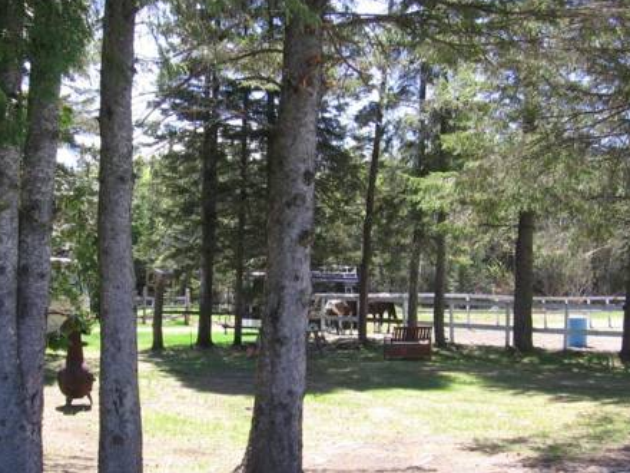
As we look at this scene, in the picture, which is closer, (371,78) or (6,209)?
(6,209)

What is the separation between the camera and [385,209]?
27.4 meters

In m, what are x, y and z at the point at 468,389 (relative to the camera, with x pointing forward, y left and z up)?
(17.46, -3.08, -3.06)

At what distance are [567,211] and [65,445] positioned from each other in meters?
11.1

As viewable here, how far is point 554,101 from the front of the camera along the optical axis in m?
13.8

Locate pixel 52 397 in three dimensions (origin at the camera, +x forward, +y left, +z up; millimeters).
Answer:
(15707, 4811, -2948)

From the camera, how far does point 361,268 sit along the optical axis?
89.8ft

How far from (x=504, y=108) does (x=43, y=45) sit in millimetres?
10032

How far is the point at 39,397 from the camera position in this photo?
663 centimetres

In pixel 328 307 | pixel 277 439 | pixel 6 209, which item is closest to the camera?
pixel 6 209

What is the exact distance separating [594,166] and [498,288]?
51.6m

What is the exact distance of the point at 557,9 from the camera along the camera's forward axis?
867 centimetres

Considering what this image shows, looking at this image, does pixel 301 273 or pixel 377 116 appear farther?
pixel 377 116

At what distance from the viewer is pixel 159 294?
2676 centimetres

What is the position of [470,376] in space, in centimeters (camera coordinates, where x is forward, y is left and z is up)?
(1974, -351, -316)

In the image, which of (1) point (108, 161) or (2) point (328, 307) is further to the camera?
(2) point (328, 307)

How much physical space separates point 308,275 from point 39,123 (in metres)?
2.90

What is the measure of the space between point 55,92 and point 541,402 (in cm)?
1163

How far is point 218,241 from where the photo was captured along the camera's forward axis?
2699 centimetres

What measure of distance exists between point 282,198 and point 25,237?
2.61m

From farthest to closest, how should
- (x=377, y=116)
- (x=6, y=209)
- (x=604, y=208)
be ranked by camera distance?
(x=377, y=116), (x=604, y=208), (x=6, y=209)

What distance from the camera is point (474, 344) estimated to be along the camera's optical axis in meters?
27.6

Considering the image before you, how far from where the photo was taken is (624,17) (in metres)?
9.56
